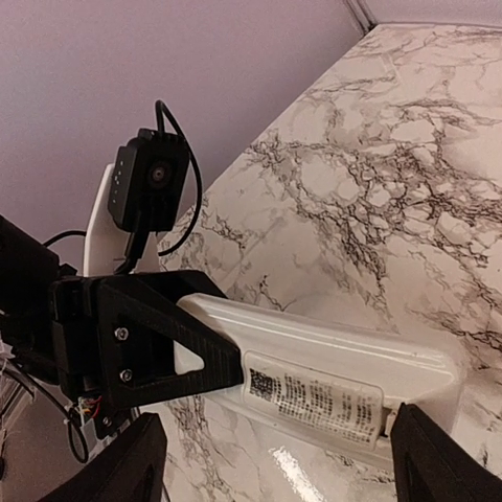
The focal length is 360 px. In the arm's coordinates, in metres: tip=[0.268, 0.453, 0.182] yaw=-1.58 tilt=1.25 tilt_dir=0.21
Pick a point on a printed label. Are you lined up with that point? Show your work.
Printed label: pixel (312, 403)
Where the gripper would land, going straight down: (323, 441)
Offset right in the picture ≈ 0.000 m
Offset up in the picture ≈ 0.013 m
Picture right, in the arm's axes = (cos(yaw), sin(yaw)) = (cos(-1.58), sin(-1.58)) = (-0.009, -1.000)
Picture up, in the arm's axes = (-sin(yaw), cos(yaw)) = (1.000, -0.009)
Move = offset right * picture right + offset up * picture up = 0.000 * (-0.009, -1.000) + 0.013 * (1.000, -0.009) = (0.013, 0.000) m
Target = tip + move = (0.268, 0.453) + (0.013, 0.000) = (0.281, 0.453) m
Length of the move = sqrt(0.013^2 + 0.000^2) = 0.013 m
Lined up (within 0.02 m)? 0.013 < 0.02, so yes
